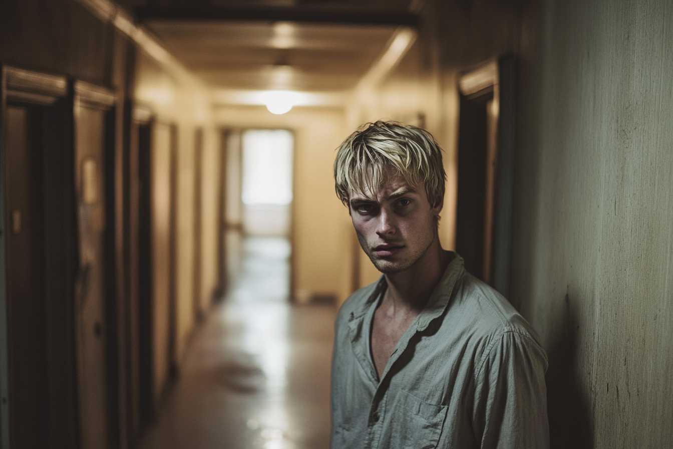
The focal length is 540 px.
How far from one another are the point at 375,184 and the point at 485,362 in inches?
17.6

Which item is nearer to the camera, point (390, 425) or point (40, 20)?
point (390, 425)

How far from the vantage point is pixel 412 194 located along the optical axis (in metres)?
1.22

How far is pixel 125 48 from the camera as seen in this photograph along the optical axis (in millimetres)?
3334

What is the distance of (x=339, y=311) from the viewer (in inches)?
64.2

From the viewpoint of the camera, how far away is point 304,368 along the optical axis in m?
4.83

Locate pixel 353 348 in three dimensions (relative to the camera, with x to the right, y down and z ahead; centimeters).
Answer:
(5, 33, 145)

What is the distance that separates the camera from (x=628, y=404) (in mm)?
1045

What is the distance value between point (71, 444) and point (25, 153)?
1.39 metres

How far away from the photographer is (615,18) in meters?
1.10

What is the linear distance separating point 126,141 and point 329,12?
4.86ft

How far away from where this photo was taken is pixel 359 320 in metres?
1.49

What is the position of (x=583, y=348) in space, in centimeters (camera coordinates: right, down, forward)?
(56, 28, 122)

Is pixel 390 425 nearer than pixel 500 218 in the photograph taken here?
Yes

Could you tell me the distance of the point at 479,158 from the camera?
2406 mm

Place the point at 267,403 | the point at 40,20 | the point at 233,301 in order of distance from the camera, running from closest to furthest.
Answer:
the point at 40,20 → the point at 267,403 → the point at 233,301

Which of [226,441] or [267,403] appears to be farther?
[267,403]

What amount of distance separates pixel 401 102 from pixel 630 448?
2823 mm

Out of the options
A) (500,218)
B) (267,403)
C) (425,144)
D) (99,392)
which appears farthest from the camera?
(267,403)

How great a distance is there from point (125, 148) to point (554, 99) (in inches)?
108

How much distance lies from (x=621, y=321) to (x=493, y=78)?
993 millimetres

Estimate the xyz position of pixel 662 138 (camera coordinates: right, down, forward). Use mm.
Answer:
(565, -150, 934)

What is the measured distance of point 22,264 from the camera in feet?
7.70
